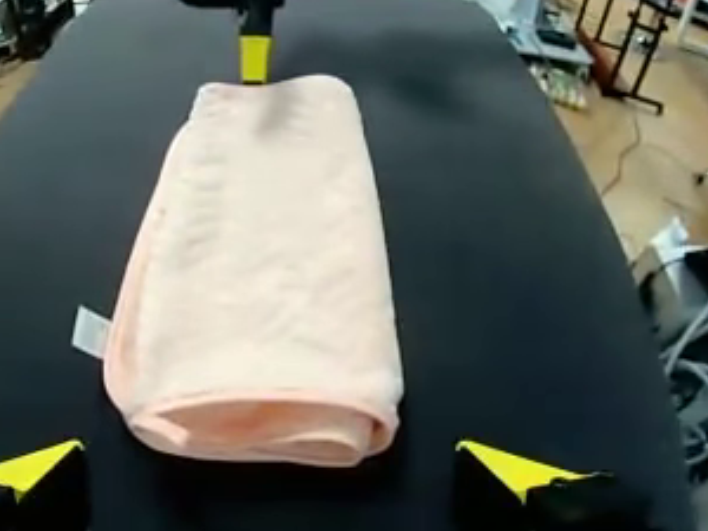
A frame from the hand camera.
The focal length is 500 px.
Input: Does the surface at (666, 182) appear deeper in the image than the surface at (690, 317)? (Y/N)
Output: Y
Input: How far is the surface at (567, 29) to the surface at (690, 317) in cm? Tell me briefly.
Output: Around 184.0 cm, point to point.
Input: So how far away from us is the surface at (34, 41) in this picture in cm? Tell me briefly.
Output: 186.5 cm from the camera.
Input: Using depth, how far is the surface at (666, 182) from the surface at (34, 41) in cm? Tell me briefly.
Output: approx 288.5 cm
